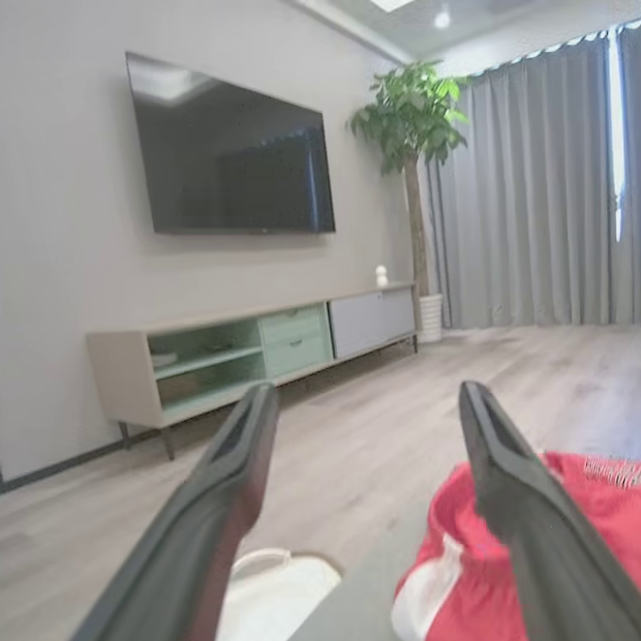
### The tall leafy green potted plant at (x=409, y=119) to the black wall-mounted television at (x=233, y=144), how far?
Roughly 1.39 m in a straight line.

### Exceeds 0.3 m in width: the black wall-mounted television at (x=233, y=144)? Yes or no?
Yes

